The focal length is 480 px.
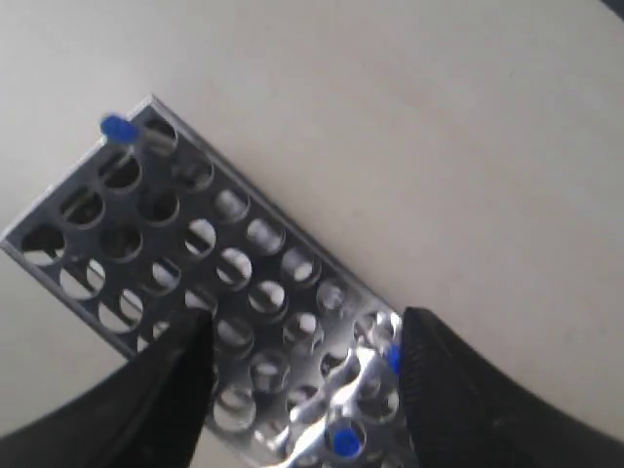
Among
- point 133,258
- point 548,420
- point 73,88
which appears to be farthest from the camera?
point 73,88

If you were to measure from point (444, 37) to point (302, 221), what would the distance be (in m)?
0.177

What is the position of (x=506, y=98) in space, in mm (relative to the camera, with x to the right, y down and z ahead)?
(148, -87, 366)

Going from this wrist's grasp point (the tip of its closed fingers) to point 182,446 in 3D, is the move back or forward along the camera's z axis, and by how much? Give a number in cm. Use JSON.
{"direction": "back", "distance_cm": 2.4}

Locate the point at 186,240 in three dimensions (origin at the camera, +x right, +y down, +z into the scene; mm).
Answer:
(-65, 14, 252)

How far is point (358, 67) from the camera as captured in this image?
35.8 centimetres

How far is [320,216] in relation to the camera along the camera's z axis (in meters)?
0.344

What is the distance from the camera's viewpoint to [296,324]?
0.833 ft

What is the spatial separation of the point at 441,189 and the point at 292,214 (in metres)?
0.112

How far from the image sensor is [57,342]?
12.49 inches

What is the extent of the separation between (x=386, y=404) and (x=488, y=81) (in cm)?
24.8

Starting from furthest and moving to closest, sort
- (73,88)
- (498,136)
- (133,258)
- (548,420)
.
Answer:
(498,136) > (73,88) > (133,258) > (548,420)

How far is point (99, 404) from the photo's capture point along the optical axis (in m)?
0.074

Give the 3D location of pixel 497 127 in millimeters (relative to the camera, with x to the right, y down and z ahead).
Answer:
(140, -65, 363)

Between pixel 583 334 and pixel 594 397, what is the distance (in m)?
0.045

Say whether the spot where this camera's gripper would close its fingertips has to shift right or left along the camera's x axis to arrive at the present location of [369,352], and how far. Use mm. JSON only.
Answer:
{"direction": "right", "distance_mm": 31}

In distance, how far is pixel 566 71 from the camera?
14.69 inches

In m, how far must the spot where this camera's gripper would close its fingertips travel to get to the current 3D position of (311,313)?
0.133

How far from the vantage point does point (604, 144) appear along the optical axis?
0.370 meters

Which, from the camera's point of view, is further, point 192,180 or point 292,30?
point 292,30

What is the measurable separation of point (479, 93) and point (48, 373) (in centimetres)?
35.9

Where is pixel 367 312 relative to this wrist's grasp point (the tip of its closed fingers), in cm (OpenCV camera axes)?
(3.0, 2.0, 13.3)

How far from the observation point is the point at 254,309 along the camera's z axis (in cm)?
25.1

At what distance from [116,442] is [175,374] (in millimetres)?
24

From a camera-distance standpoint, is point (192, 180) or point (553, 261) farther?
point (553, 261)

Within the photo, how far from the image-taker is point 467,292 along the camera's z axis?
0.349m

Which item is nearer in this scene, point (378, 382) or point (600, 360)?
point (378, 382)
